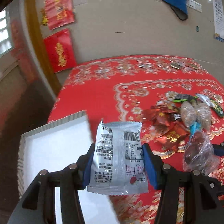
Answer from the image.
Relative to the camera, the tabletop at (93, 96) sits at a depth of 345 millimetres.
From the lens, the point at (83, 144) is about 229 millimetres away.
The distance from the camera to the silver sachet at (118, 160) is 91 millimetres.
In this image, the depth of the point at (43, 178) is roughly 57 millimetres.
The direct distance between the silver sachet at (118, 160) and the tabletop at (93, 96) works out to 280 millimetres.
